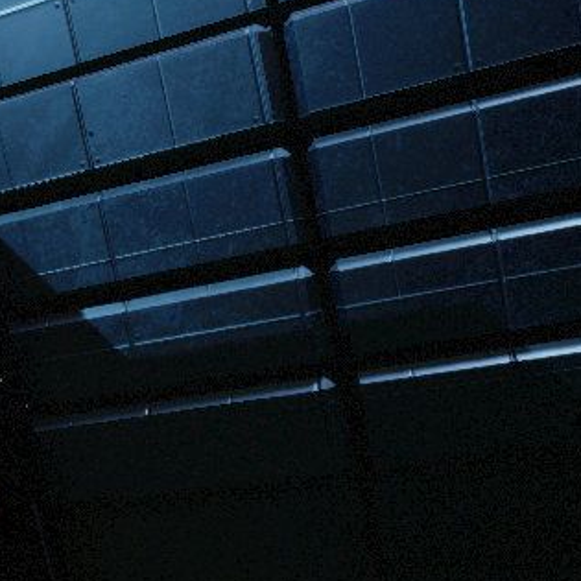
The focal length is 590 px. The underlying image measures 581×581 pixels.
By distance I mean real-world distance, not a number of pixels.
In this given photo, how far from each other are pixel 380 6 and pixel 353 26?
231mm

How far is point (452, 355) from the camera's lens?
15.6 ft

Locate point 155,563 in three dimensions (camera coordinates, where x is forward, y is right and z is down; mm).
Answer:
(5352, -1285, 2592)

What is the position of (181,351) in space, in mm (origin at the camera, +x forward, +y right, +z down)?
(4906, -933, 526)

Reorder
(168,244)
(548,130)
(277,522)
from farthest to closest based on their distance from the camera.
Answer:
1. (277,522)
2. (168,244)
3. (548,130)

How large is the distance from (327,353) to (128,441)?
6.33ft

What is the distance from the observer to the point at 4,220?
5049mm

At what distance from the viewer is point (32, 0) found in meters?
5.03

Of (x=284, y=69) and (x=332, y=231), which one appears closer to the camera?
(x=332, y=231)

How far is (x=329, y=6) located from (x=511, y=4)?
50.0 inches

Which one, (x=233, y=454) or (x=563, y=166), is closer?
(x=563, y=166)

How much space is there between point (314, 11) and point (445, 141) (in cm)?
137

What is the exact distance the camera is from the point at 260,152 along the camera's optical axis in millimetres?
4760

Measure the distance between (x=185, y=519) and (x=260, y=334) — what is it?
1949 mm

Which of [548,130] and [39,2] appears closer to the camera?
[548,130]

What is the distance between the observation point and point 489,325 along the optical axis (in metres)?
4.57

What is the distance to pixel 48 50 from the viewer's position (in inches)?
199

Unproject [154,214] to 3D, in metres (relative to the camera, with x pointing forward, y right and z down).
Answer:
(4.83, -1.14, -0.61)

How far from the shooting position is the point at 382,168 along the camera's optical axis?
4.57 m

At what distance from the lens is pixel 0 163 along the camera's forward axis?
497 centimetres

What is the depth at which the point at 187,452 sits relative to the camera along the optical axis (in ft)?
16.4

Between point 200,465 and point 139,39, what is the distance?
3616 mm

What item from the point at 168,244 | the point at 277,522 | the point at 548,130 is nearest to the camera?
the point at 548,130
